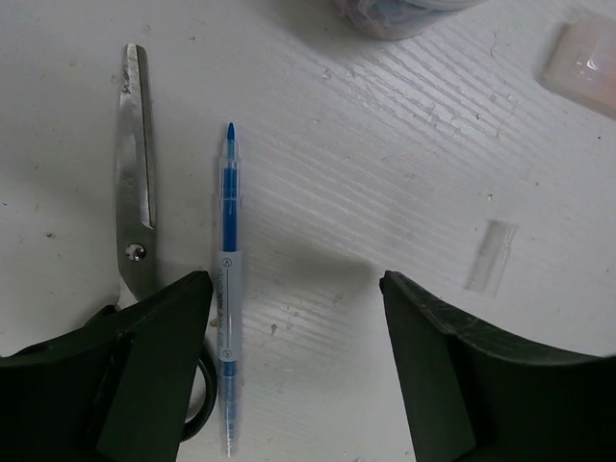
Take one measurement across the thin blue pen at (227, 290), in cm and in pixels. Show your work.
Physical span ~ 1.0 cm
Edges: (217, 290), (242, 290)
Span in pixels = 242 - 217 = 25 px
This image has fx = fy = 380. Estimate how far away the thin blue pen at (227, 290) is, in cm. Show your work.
Distance = focal length * physical span / span in pixels = 380 * 1.0 / 25 = 15.2 cm
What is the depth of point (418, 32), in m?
0.128
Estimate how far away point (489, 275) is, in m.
0.167
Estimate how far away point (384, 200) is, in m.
0.151
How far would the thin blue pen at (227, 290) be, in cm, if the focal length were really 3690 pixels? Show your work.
Distance = focal length * physical span / span in pixels = 3690 * 1.0 / 25 = 147.6 cm
